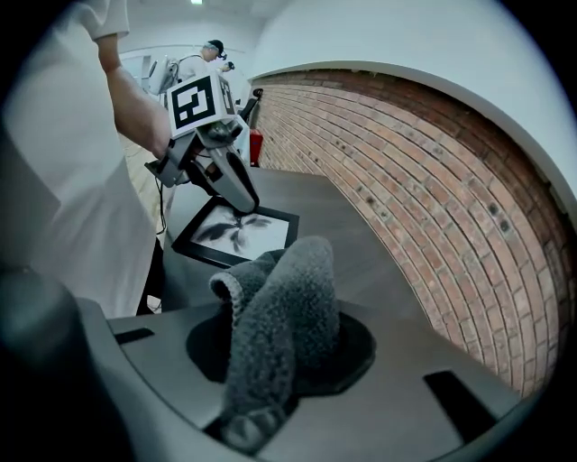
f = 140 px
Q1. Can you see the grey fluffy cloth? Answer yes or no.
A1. yes

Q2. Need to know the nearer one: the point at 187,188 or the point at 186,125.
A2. The point at 186,125 is nearer the lens.

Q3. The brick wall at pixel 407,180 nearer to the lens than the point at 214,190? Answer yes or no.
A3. no

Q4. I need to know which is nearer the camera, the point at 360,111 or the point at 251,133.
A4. It looks like the point at 360,111 is nearer.

